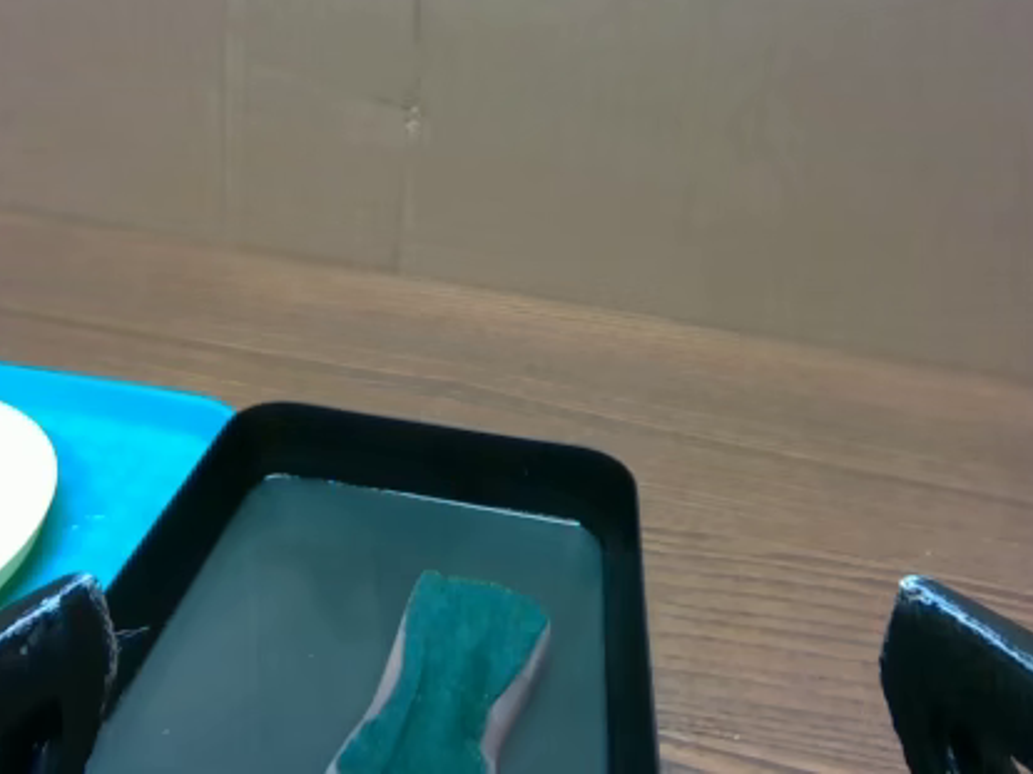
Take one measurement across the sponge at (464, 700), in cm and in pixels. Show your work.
Actual size ≈ 4.6 cm
Endpoints: (386, 667), (512, 721)
Size in pixels = √((512 − 386)² + (721 − 667)²) = 137 px
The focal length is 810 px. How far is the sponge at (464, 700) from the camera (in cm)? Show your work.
Depth = focal length × actual size ÷ size in pixels = 810 × 4.6 ÷ 137 = 27.2 cm
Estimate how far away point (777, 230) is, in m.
0.60
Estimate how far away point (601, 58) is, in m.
0.57
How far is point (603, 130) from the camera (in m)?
0.58
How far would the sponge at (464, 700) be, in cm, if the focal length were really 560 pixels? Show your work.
Depth = focal length × actual size ÷ size in pixels = 560 × 4.6 ÷ 137 = 18.8 cm
